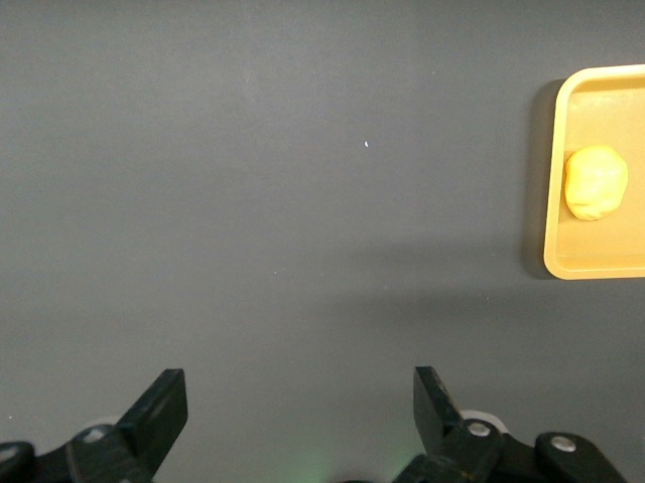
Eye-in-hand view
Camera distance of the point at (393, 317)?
0.577 m
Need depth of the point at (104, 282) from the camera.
0.587 m
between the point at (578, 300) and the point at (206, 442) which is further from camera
the point at (206, 442)
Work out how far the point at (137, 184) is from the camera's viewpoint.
0.547 m
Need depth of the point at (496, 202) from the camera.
0.528 m
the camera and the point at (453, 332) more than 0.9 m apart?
no
